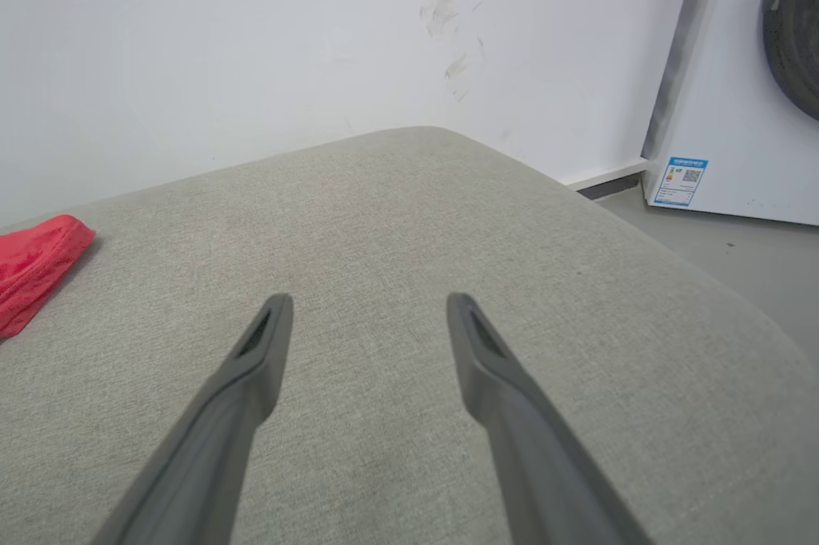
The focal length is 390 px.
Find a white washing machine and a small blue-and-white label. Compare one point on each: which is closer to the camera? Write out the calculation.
White washing machine: pixel (764, 130), depth ≈ 68.3 cm
Small blue-and-white label: pixel (682, 177), depth ≈ 78.6 cm
Depths: 68.3 < 78.6
Closer to the camera: white washing machine
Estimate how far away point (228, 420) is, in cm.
7.2
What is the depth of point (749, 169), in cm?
73.0
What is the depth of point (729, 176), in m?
0.751
